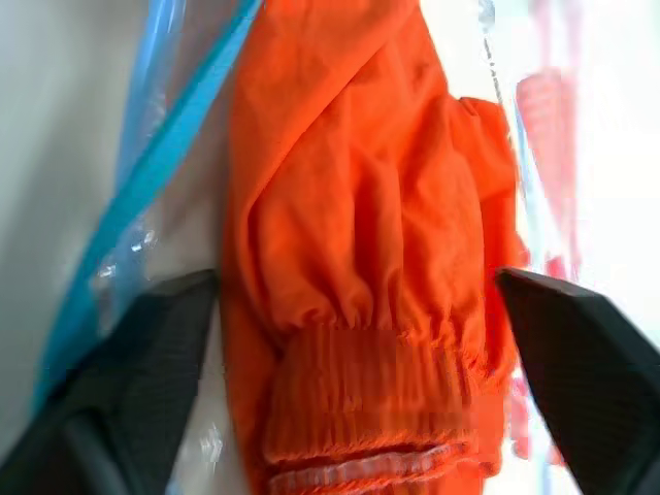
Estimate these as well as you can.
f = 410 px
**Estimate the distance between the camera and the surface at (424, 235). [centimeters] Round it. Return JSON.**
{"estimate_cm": 11}

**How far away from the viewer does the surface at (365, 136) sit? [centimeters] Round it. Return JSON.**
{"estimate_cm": 11}

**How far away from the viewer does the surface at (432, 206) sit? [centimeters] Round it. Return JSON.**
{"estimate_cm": 12}

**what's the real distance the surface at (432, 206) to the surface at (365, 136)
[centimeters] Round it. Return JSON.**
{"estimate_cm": 3}

